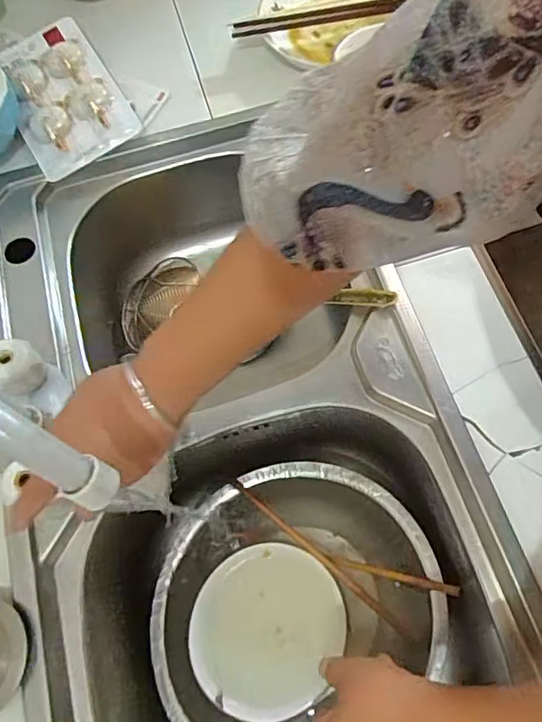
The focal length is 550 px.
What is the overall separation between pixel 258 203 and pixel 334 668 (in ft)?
1.266

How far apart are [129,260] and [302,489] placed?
362 mm

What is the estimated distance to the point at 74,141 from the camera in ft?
2.073

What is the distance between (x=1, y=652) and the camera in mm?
483

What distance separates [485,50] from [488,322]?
1.095 feet

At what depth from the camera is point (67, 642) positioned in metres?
0.497

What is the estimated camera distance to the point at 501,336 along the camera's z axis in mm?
517

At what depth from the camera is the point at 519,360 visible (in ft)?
1.672

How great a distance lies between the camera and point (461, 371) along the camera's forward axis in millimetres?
512

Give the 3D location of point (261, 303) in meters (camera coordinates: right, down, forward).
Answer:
(-0.004, -0.037, 0.348)

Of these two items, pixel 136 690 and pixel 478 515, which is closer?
pixel 478 515

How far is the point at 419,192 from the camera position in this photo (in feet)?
0.957

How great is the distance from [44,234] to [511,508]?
0.542 meters

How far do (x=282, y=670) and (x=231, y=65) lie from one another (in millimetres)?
677

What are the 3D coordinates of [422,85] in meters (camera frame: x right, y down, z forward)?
(0.078, -0.140, 0.263)

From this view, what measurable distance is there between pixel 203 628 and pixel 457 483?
28.7cm

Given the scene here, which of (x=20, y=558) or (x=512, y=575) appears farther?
(x=20, y=558)

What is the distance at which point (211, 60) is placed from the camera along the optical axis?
79.9cm

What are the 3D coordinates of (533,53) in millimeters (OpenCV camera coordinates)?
(112, -132, 214)

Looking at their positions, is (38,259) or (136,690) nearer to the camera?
(136,690)

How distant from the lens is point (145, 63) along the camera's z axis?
2.938 ft

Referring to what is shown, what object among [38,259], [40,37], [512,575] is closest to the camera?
[512,575]

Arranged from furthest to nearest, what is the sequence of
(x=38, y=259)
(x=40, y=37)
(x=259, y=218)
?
(x=40, y=37) > (x=38, y=259) > (x=259, y=218)
